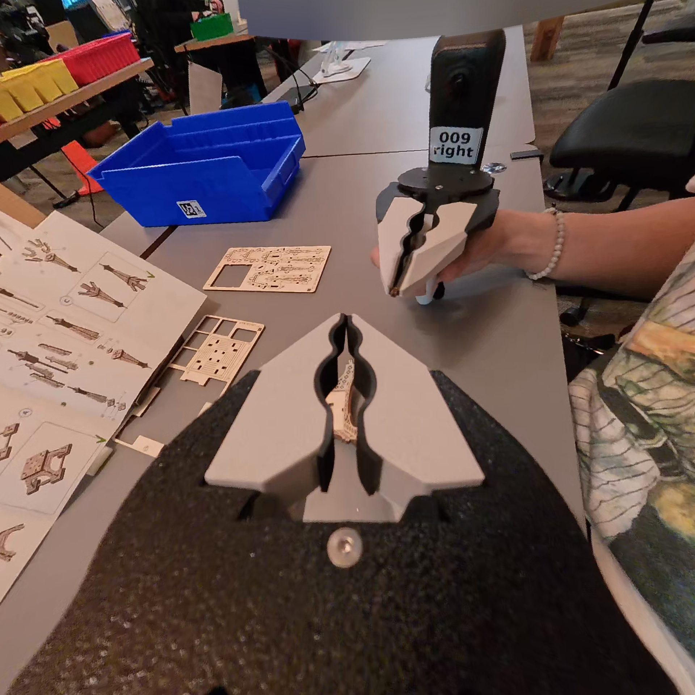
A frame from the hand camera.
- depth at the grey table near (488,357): 27.4 cm
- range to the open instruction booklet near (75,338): 28.7 cm
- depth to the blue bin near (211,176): 42.8 cm
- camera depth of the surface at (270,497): 6.1 cm
